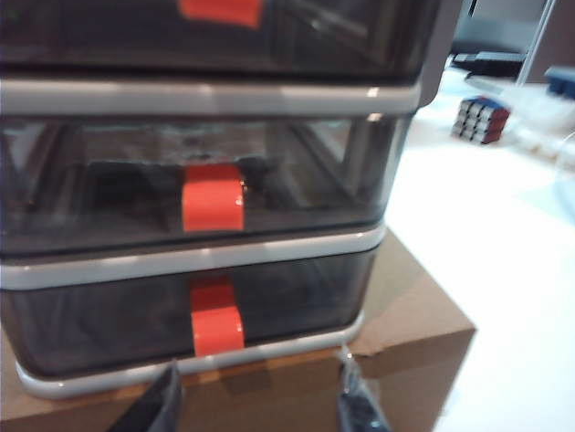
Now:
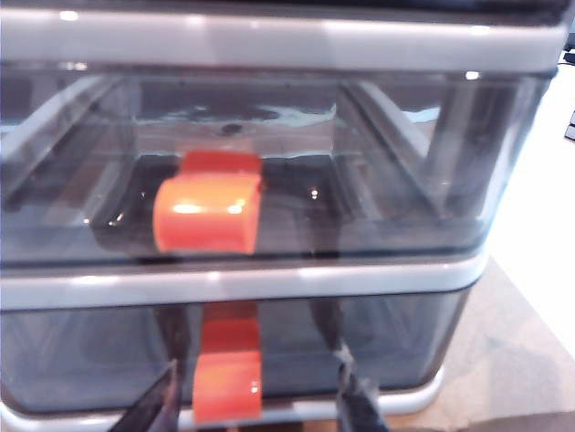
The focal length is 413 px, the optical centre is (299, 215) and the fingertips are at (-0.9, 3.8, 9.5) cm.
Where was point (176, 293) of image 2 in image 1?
[180, 265]
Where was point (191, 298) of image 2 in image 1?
[191, 268]
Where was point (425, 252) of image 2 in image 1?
[346, 226]
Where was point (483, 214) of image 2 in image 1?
[381, 198]
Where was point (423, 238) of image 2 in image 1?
[343, 217]
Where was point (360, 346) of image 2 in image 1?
[304, 301]
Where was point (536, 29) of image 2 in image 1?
[403, 89]
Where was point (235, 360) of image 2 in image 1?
[219, 313]
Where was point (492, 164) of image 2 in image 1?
[384, 168]
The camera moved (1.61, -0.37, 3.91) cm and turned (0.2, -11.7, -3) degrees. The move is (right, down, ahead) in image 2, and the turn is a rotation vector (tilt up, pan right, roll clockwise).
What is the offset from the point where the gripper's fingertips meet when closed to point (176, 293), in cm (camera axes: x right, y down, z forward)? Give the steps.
Same point in image 1: (180, 265)
Lens distortion: small
With the camera's turn undone = (180, 265) rotated by (-0.2, 11.7, 3) degrees = (265, 261)
Disparity in x = 265 - 176 = 89 px
Pixels from centre = 265 - 299 = -34 px
Depth = (focal length * move right - pixels from centre * move ahead) / disparity = (413 * 1.61 - (-34) * 3.91) / 89 = (664.93 - (-132.94)) / 89 = 797.87 / 89 = 9.0 cm
Right of the camera = (x - centre x) * depth / focal length = (176 - 299) * 9.0 / 413 = -2.7 cm
Down from the camera = (y - centre y) * depth / focal length = (293 - 215) * 9.0 / 413 = 1.7 cm
Offset = (right, down, depth) - fingertips = (-2.7, 1.7, 9.0) - (-0.9, 3.8, 9.5) = (-1.8, -2.1, -0.5) cm
Between the fingers? no
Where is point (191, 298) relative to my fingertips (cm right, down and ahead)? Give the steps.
Same point in image 1: (191, 268)
Lens distortion: small
With the camera's turn undone = (191, 268) rotated by (-0.2, 11.7, 3) degrees = (275, 264)
Disparity in x = 275 - 191 = 84 px
Pixels from centre = 275 - 299 = -24 px
Depth = (focal length * move right - pixels from centre * move ahead) / disparity = (413 * 1.61 - (-24) * 3.91) / 84 = (664.93 - (-93.84)) / 84 = 758.77 / 84 = 9.0 cm
Right of the camera = (x - centre x) * depth / focal length = (191 - 299) * 9.0 / 413 = -2.4 cm
Down from the camera = (y - centre y) * depth / focal length = (298 - 215) * 9.0 / 413 = 1.8 cm
Offset = (right, down, depth) - fingertips = (-2.4, 1.8, 9.0) - (-0.9, 3.8, 9.5) = (-1.5, -2.0, -0.5) cm
Between the fingers? no
